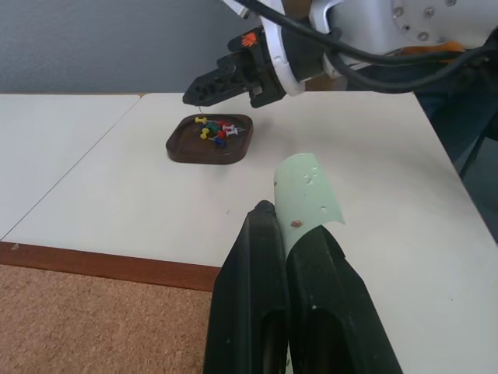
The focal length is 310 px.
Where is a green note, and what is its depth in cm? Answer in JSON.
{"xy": [306, 192], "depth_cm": 8.7}
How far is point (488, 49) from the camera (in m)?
0.18
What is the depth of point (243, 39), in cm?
24.2
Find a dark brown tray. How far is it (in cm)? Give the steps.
Position in the image: (180, 147)
Endpoints: (168, 139), (250, 139)
Span in pixels = 250 − 168 = 82 px
True span ≈ 9.5 cm
Distance from the camera = focal length × true span ÷ span in pixels = 310 × 9.5 ÷ 82 = 35.9 cm
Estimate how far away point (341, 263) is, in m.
0.07
